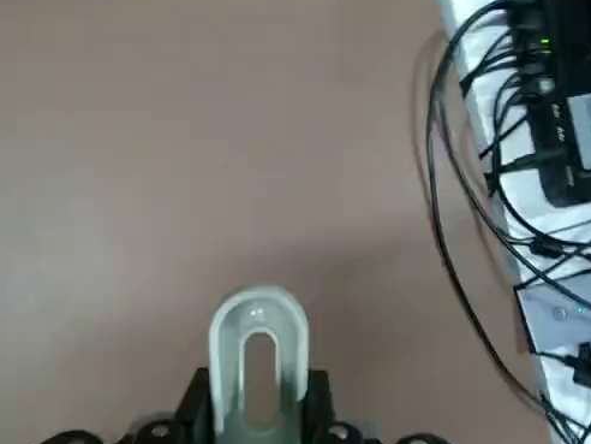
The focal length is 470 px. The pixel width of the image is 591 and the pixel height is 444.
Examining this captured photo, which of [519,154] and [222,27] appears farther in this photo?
[519,154]

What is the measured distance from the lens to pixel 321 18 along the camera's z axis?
0.456 m

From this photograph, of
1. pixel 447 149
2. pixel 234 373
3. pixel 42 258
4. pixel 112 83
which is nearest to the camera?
pixel 234 373

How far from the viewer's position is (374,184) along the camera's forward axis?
451 mm

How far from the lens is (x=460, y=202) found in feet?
1.543

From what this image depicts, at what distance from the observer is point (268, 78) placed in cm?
43.8

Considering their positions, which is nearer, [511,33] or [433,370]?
[433,370]

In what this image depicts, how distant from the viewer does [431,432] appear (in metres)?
0.441

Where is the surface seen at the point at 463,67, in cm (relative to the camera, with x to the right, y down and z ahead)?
(17.3, -15.9, 49.0)

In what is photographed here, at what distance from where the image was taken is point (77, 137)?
39.4 cm

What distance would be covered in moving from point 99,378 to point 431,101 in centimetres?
39.5

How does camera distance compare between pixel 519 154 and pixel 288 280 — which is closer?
pixel 288 280

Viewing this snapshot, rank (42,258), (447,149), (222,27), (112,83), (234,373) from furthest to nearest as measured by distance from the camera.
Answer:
(447,149) → (222,27) → (112,83) → (42,258) → (234,373)

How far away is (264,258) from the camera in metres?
0.421

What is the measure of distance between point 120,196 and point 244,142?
4.66 inches

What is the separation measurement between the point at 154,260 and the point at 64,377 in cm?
11.9

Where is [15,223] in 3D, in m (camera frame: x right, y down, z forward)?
(-0.230, 0.001, 0.376)

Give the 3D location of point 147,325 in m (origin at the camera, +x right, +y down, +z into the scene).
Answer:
(-0.127, 0.088, 0.392)

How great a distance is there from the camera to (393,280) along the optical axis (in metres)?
0.446

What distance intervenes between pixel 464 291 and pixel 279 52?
0.961 feet

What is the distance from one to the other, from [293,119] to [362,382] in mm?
253

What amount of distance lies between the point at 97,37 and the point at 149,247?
187mm

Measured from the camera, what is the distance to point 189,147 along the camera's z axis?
1.362 feet
